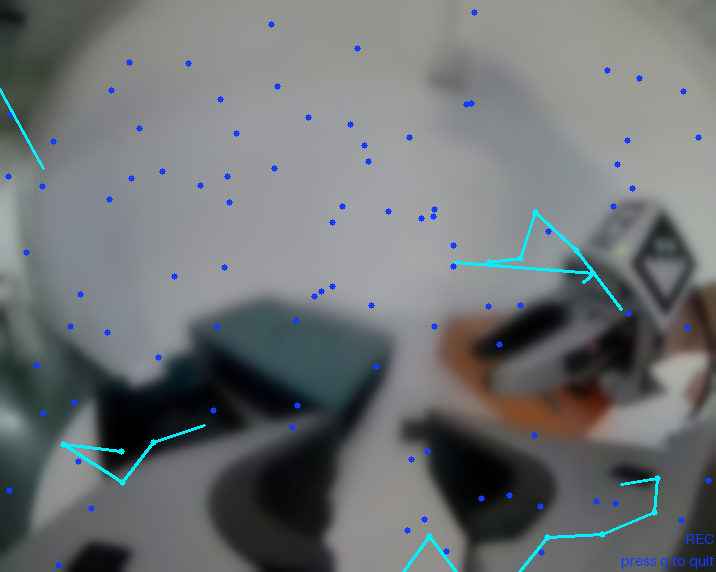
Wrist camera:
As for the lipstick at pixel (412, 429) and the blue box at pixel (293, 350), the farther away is the blue box.
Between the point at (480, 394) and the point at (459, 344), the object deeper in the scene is the point at (459, 344).
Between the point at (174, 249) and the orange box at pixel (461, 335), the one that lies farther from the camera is the point at (174, 249).
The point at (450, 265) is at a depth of 17.9 inches.
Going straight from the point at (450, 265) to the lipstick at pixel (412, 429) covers 14.0 inches.
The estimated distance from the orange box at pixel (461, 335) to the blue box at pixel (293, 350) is 9.7 inches.
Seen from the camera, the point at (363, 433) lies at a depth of 8.1 inches.
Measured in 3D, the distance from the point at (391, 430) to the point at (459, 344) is 7.0 inches.
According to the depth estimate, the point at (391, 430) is 8.3 inches from the camera.
